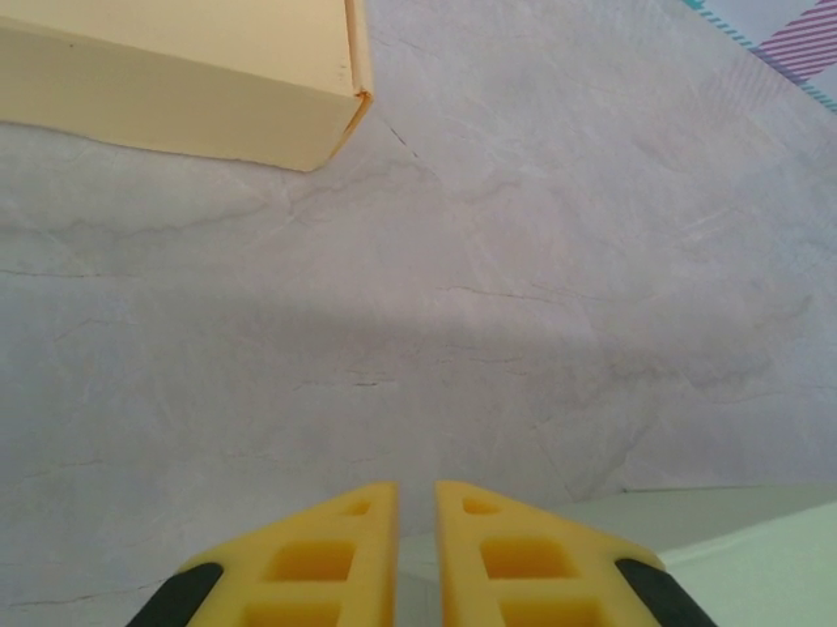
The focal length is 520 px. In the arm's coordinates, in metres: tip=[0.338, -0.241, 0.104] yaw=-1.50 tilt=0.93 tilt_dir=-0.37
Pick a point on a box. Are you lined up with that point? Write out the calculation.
Box: at (746, 555)
Spot straight below the gripper: (275, 508)
Gap right in the picture ≈ 0.070 m
Gap up in the picture ≈ -0.010 m
Picture right, in the arm's axes = (cos(yaw), sin(yaw)) = (cos(-1.50), sin(-1.50)) = (0.071, -0.997)
Picture up, in the arm's axes = (-sin(yaw), cos(yaw)) = (0.997, 0.071)
Move = gap right × picture right + gap up × picture up = 0.070 × (0.071, -0.997) + (-0.010) × (0.997, 0.071) = (-0.005, -0.071) m
Goal = tip + move = (0.338, -0.241) + (-0.005, -0.071) = (0.333, -0.312) m
Length of the move = √((-0.005)² + (-0.071)²) = 0.071 m
Lined up (within 0.02 m)? 0.071 ≥ 0.02, so no
